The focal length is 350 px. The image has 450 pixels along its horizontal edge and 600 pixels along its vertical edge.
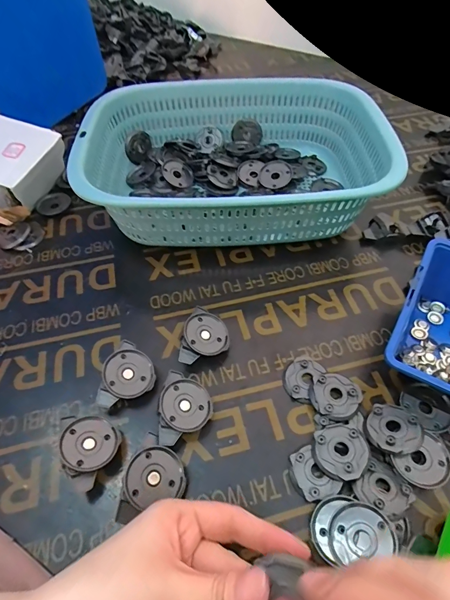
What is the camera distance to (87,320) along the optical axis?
1.178ft

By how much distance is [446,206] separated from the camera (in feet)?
1.502

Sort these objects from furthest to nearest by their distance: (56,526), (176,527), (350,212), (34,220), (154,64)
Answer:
(154,64)
(34,220)
(350,212)
(56,526)
(176,527)

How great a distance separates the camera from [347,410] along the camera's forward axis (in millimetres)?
289

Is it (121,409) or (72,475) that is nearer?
(72,475)

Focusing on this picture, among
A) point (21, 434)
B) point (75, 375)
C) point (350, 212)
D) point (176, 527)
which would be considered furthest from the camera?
point (350, 212)

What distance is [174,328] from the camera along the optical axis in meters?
0.352

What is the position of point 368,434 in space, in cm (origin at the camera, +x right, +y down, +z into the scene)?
(11.5, 10.8, 28.1)

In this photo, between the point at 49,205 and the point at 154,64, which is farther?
the point at 154,64

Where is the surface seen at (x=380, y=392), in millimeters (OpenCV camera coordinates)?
(137, 82, 310)

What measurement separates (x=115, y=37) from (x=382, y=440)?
80.9 centimetres

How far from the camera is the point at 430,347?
332mm

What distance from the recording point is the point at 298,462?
274 mm

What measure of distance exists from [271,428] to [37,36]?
0.549 meters

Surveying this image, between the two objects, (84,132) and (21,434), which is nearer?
(21,434)

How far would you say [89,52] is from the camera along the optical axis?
57.5 cm

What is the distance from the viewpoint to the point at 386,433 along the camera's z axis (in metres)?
0.276

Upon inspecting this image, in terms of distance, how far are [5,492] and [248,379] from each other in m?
0.209

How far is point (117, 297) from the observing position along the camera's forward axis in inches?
14.79

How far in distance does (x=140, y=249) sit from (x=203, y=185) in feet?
0.405

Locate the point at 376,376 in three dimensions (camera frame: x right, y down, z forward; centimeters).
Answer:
(13.8, 7.0, 32.1)

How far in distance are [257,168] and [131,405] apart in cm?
34.0

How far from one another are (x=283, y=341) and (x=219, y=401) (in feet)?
0.283
